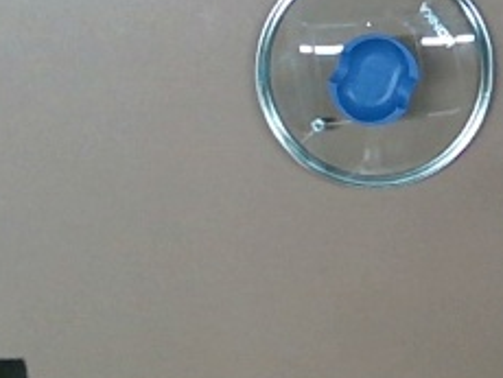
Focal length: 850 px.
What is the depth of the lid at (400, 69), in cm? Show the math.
Actual size ≈ 17.4 cm
Edge pixels: (256, 69), (493, 69)
Apparent size = 493 - 256 = 237 px
Distance from the camera = focal length * actual size / apparent size = 850 * 17.4 / 237 = 62.4 cm
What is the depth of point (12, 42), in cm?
64.1
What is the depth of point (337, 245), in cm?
64.8
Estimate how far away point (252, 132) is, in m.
0.640
